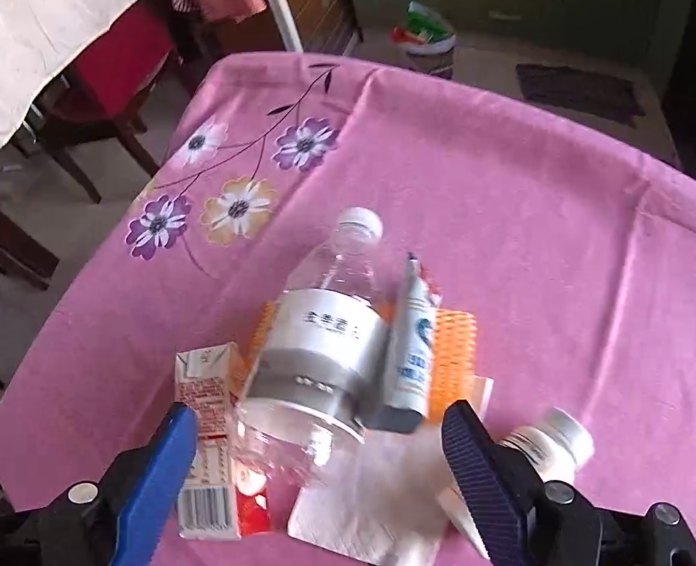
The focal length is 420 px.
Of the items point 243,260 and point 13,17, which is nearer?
point 243,260

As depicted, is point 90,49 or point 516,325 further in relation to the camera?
point 90,49

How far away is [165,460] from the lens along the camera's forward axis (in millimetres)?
86

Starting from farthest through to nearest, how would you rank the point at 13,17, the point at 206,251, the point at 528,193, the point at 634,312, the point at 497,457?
the point at 13,17 > the point at 206,251 > the point at 528,193 > the point at 634,312 > the point at 497,457

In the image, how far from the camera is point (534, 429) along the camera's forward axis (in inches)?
7.62

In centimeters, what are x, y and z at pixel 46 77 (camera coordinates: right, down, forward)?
(-68.2, -49.8, 68.5)

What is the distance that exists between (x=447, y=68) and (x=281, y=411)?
1.587 meters

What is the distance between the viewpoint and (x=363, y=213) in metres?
0.278

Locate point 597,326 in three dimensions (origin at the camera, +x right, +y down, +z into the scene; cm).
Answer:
(17.4, 2.7, 24.9)

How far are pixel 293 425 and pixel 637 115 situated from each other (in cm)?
174.3

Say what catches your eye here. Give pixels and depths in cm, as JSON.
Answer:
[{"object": "small bottle", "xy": [553, 441], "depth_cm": 18.4}, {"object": "pink cloth", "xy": [553, 213], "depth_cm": 29.6}]

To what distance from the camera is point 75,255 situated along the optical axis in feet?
4.561

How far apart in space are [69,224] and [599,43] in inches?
93.09

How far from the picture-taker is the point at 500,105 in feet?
1.070

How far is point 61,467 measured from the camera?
0.862 ft

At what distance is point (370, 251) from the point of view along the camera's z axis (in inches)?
11.71

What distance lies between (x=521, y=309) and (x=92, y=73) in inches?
47.02

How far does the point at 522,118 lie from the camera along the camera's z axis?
318 mm
